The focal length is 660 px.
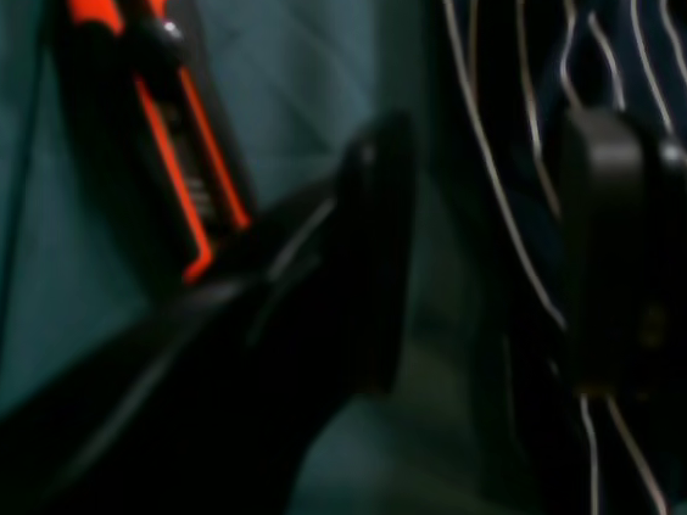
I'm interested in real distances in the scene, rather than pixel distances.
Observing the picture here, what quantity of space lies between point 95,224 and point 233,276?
0.17m

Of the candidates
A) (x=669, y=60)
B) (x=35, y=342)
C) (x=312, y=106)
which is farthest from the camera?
(x=669, y=60)

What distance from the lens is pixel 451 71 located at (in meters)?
0.29

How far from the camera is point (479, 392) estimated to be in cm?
25.4

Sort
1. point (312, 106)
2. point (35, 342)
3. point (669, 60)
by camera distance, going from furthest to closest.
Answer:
point (669, 60)
point (312, 106)
point (35, 342)

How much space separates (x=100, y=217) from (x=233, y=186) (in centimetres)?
4.2

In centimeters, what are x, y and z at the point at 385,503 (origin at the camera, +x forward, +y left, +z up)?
(23.6, -1.6, -8.4)

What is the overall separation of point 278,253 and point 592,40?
0.28 meters

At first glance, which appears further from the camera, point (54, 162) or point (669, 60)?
point (669, 60)

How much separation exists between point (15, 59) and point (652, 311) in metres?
0.23

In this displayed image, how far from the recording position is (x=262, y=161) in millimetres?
262

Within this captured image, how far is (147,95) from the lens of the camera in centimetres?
24.6

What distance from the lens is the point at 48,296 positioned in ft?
0.76

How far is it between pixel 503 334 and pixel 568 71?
0.13m

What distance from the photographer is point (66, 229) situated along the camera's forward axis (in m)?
0.24

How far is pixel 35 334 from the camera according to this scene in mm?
228

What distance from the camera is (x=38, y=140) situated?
24.4cm

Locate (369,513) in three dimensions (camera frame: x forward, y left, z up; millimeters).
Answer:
(235, -11, -87)

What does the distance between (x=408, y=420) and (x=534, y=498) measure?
0.06 meters

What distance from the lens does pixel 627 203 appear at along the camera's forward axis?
88 millimetres

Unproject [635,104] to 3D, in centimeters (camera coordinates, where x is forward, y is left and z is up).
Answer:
(31.1, -14.7, 7.8)

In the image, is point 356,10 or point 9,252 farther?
point 356,10
